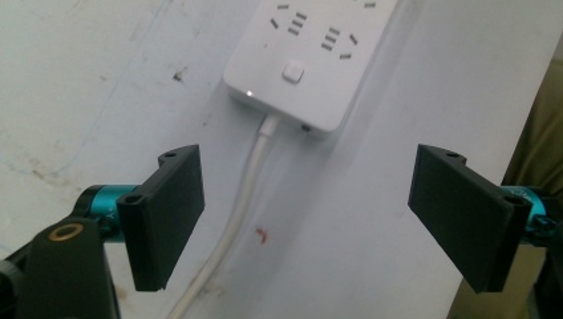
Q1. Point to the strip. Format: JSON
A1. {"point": [312, 53]}

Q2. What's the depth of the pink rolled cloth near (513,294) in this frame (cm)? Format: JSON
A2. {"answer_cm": null}

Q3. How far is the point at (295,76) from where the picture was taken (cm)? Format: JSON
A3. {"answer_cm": 19.2}

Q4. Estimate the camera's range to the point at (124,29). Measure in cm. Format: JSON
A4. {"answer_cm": 22.7}

